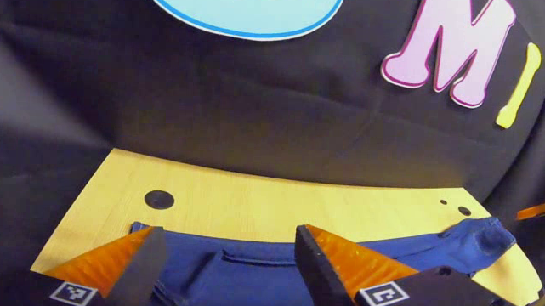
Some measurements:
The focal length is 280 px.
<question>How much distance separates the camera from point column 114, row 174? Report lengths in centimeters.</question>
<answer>approximately 44.0 centimeters</answer>
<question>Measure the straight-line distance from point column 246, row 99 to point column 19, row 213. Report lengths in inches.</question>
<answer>approximately 19.7 inches</answer>
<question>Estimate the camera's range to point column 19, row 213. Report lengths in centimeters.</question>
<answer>approximately 33.7 centimeters</answer>
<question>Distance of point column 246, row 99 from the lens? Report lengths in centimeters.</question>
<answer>approximately 40.1 centimeters</answer>
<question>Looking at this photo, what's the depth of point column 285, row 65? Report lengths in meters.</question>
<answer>approximately 0.361 meters</answer>
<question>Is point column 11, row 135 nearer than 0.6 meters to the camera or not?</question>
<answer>yep</answer>
